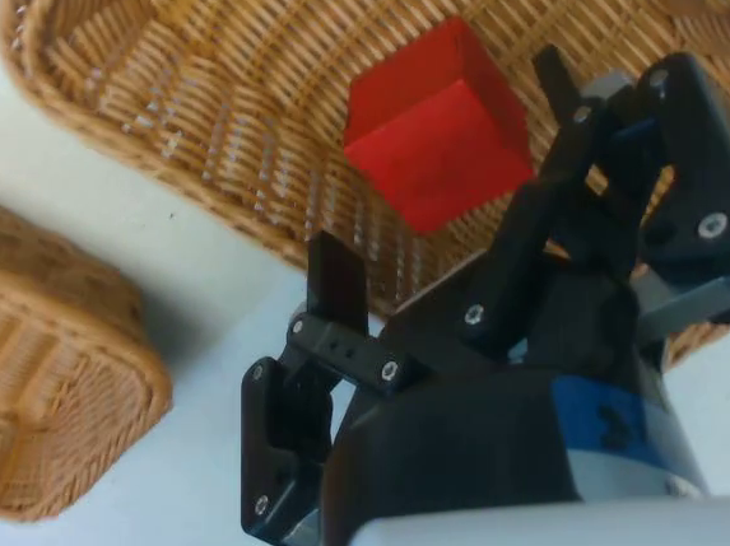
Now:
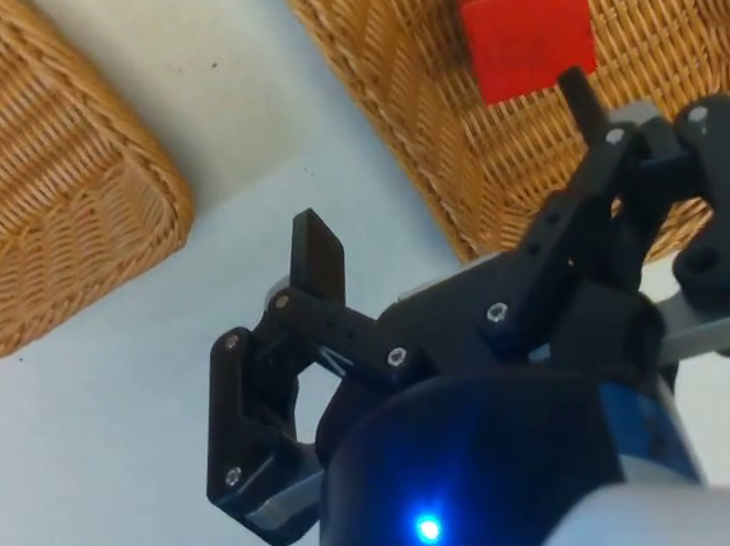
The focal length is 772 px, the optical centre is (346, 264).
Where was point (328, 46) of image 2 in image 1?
[224, 216]
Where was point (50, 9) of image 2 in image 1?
[7, 203]
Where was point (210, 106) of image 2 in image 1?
[184, 250]
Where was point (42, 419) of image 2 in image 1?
[156, 523]
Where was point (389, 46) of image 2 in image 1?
[312, 181]
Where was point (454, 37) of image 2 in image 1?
hidden
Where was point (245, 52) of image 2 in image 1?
hidden
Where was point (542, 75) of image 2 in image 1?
[468, 195]
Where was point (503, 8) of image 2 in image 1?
[392, 142]
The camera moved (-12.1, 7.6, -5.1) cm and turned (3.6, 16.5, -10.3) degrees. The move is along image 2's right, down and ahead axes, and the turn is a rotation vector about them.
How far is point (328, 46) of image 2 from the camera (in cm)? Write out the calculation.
In image 1: (224, 216)
Lens distortion: small
Without the rotation = (224, 216) rotated by (-3.6, -16.5, 10.3) degrees = (-12, 218)
Shift in x = -12 − 328 = -340 px
Pixels from centre = -12 − 346 = -358 px
Depth = (focal length × move right − pixels from centre × move ahead) / shift = (772 × (-12.1) − (-358) × (-5.1)) / (-340) = (-9341.2 − 1825.8) / (-340) = -11167 / (-340) = 32.8 cm
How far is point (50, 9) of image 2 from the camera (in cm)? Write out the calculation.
In image 1: (7, 203)
Lens distortion: small
Without the rotation = (7, 203) rotated by (-3.6, -16.5, 10.3) degrees = (-285, 151)
Shift in x = -285 − 50 = -335 px
Pixels from centre = -285 − 346 = -631 px
Depth = (focal length × move right − pixels from centre × move ahead) / shift = (772 × (-12.1) − (-631) × (-5.1)) / (-335) = (-9341.2 − 3218.1) / (-335) = -12559.3 / (-335) = 37.5 cm
